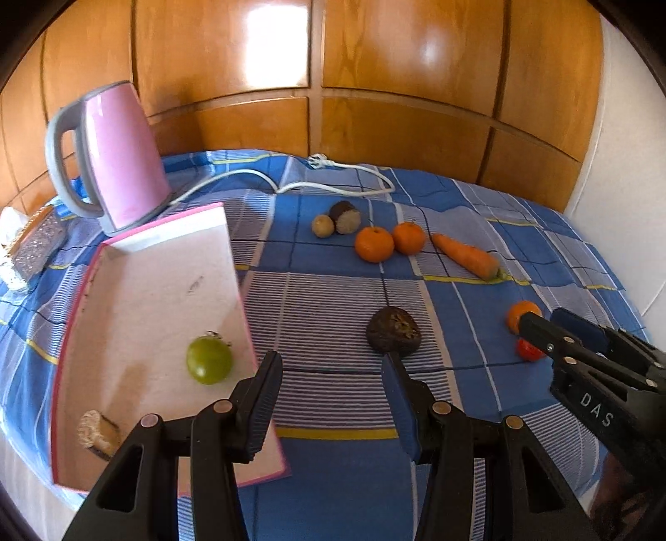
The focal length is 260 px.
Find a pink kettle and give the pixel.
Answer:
(121, 153)

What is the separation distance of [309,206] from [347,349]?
0.674 feet

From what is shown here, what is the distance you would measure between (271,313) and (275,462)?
0.120 meters

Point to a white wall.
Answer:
[624,166]

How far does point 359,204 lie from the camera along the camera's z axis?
13.04 inches

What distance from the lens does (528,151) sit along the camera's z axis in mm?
410

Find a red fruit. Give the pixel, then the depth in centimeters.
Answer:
(529, 352), 17.3 centimeters

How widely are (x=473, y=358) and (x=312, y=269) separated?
0.172 metres

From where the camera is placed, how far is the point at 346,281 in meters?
0.245

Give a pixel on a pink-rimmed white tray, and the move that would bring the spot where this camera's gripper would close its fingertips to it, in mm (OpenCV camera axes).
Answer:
(137, 291), offset (-203, -33, 85)

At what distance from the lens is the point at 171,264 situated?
0.245 meters

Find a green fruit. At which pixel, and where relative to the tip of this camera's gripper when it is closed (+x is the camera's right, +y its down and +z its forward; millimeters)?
(209,360), offset (-77, 10, 15)

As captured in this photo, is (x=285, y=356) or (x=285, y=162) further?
(x=285, y=162)

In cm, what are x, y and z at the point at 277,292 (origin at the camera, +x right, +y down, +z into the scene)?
(-4.8, 0.2, 22.8)

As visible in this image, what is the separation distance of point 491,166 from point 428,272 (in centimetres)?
42.4

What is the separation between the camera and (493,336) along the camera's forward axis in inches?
7.95

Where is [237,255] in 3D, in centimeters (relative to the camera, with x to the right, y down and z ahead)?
(-10.0, -3.7, 26.2)

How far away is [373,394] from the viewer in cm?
16.5

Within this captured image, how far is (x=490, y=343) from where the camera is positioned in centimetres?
19.6

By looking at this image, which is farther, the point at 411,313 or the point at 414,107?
the point at 414,107

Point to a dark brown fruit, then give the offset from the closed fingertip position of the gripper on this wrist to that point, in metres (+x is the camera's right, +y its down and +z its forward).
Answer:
(393, 330), offset (0.046, -0.005, 0.050)

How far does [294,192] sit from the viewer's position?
0.330 m

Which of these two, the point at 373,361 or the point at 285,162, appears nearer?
the point at 373,361
